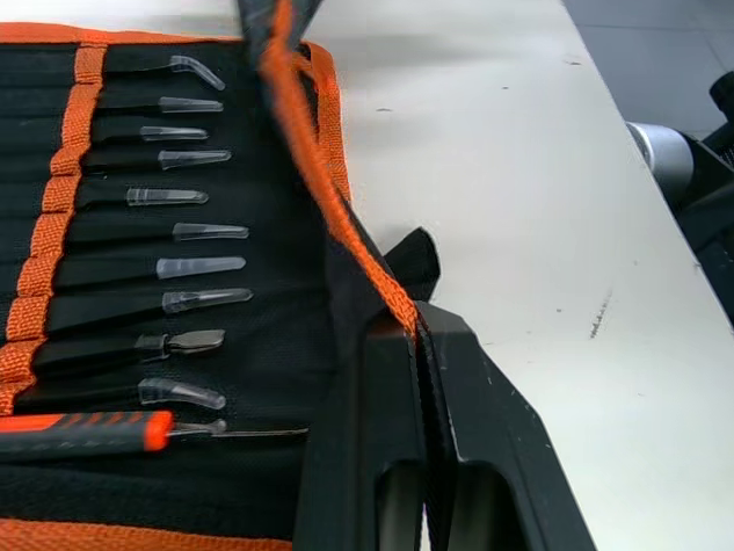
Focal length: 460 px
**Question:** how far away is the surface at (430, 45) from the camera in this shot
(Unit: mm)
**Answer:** I'd estimate 233 millimeters.

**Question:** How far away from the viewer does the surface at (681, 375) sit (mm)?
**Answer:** Around 151 millimeters.

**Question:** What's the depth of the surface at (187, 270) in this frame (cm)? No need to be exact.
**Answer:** Roughly 14 centimeters from the viewpoint.

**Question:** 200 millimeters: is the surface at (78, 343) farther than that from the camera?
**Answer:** No

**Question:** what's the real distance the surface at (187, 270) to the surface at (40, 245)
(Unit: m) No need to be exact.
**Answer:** It's about 0.05 meters.

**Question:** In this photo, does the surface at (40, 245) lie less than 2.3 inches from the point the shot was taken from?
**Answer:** No

